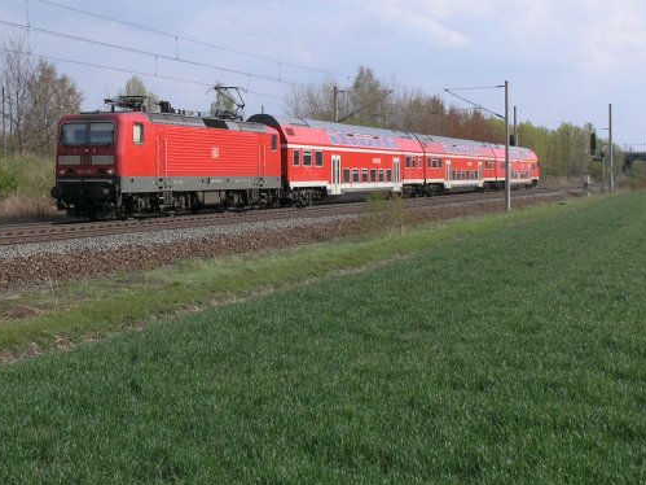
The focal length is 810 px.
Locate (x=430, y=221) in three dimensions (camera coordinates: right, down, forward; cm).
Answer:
(428, -92, 3341)

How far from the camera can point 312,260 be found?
1993 centimetres

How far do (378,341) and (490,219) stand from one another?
27.0m

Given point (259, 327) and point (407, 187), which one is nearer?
point (259, 327)

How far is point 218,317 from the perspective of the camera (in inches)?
460

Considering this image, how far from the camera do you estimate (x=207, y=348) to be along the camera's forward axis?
9202 millimetres

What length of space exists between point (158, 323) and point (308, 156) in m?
26.2

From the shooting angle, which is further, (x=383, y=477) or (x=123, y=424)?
(x=123, y=424)

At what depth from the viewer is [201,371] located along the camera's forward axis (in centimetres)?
809

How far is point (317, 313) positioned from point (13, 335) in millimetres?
4199

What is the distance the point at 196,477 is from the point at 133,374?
3040 mm

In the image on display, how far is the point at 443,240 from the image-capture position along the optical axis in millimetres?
26459

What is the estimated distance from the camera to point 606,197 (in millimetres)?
69672

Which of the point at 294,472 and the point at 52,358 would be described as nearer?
the point at 294,472

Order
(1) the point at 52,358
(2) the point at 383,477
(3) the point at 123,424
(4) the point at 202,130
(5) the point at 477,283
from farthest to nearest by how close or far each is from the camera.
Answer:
1. (4) the point at 202,130
2. (5) the point at 477,283
3. (1) the point at 52,358
4. (3) the point at 123,424
5. (2) the point at 383,477

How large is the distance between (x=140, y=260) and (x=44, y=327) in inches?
275

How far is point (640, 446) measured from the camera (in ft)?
19.3

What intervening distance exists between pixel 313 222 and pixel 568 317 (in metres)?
17.4

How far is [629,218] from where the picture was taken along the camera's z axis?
3726 cm

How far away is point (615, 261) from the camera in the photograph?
19127 millimetres

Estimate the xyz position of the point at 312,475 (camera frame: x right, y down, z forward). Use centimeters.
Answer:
(-8, 142, 517)

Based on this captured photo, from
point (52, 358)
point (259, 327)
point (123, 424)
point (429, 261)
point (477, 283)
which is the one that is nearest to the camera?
point (123, 424)

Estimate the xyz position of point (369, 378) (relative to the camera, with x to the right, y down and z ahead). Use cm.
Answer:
(41, 124, 781)
